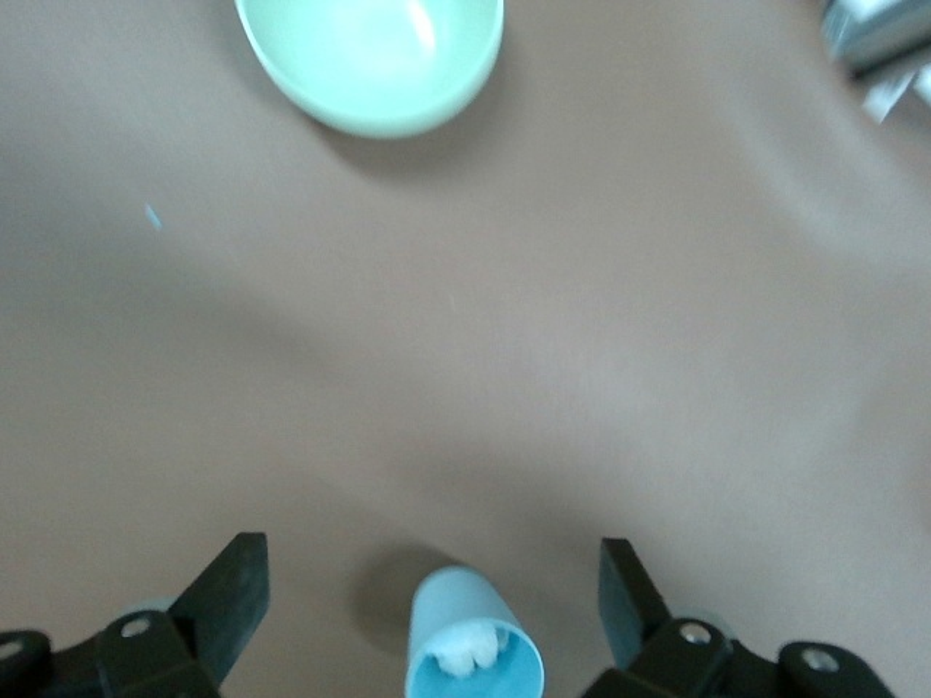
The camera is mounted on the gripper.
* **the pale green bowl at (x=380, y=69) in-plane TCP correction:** left by 4 cm, then up by 21 cm
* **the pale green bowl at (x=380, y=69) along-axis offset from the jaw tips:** 18 cm
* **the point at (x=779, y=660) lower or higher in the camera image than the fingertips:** lower
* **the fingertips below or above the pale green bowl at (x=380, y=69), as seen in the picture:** below
